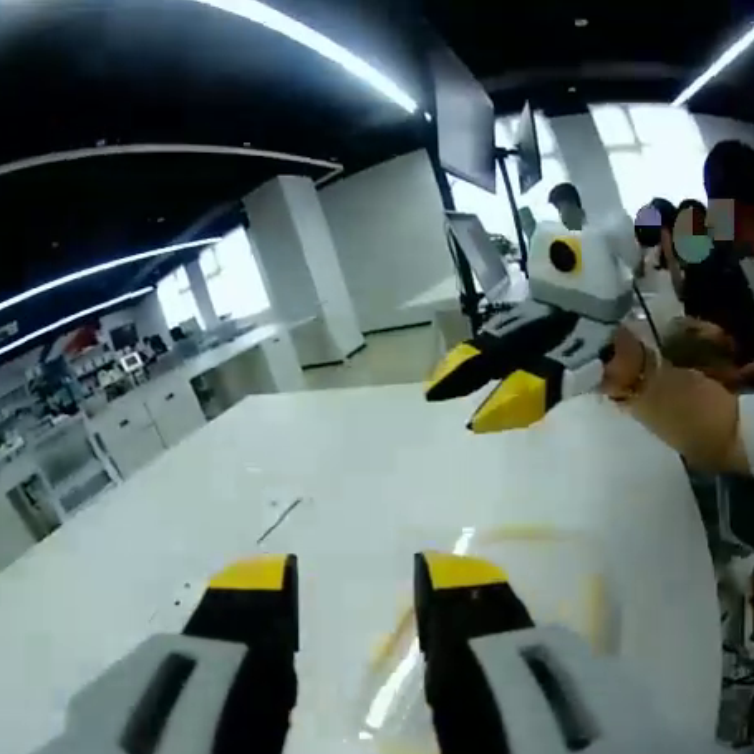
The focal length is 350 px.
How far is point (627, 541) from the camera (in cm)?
25.9
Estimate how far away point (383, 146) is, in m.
3.93
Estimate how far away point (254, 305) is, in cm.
529.1
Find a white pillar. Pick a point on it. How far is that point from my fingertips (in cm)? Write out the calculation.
Where the fingertips would meet: pixel (344, 527), depth ≈ 12.4 cm
White pillar: pixel (289, 232), depth ≈ 413.3 cm
Ahead = object depth - fingertip depth = 413.3 - 12.4 = 400.9 cm
Right of the fingertips ≈ -80.0 cm
Down from the fingertips ≈ -211.0 cm
Straight-line distance = sqrt(ahead^2 + right^2 + down^2) = sqrt(400.9^2 + (-80.0)^2 + (-211.0)^2) = 460.0 cm
